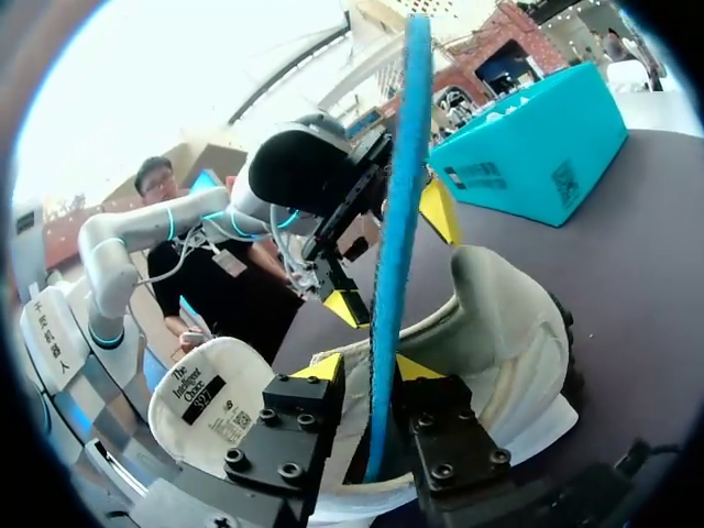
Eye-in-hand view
What's the straight distance from the point at [432, 259] over to the point at [491, 227]?
[A] 7.7 inches
[B] 4.6 inches
Answer: [B] 4.6 inches
how far is it the point at [435, 310] to the point at [199, 310]
[A] 32.9 inches
[B] 15.7 inches
[C] 22.8 inches
Answer: [A] 32.9 inches
Is the distance from the camera to the point at [454, 233] greater than the distance to the point at [435, 310]?
[A] Yes
[B] No
Answer: [B] No
Any idea how far the point at [431, 270] is from the point at [449, 317]?
[A] 4.7 inches
[B] 10.2 inches
[C] 22.3 inches
[D] 2.1 inches
Answer: [B] 10.2 inches
the depth at the point at [199, 310]?
[A] 15.6 inches
[B] 27.3 inches
Answer: [B] 27.3 inches
